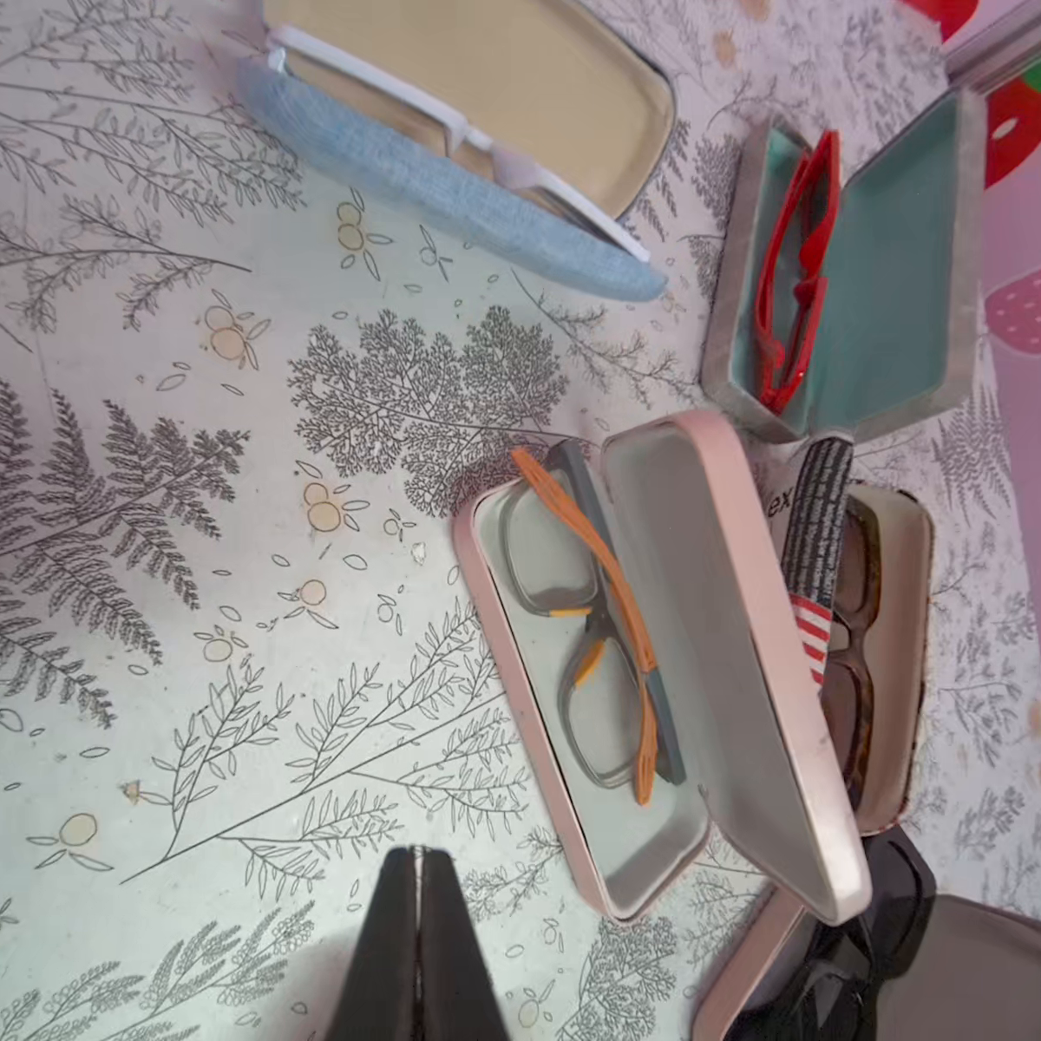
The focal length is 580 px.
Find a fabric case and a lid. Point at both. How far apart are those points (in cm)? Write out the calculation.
Fabric case: at (759, 786), depth: about 20.1 cm
Lid: at (690, 526), depth: about 18.8 cm
Difference in the image plane: about 8.9 cm
Depth difference = 20.1 - 18.8 = 1.3 cm
Distance = sqrt(difference in the image plane^2 + depth difference^2) = sqrt(8.9^2 + 1.3^2) = 9.0 cm
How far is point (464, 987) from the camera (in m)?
0.066
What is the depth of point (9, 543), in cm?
15.7
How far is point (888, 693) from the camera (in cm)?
27.6
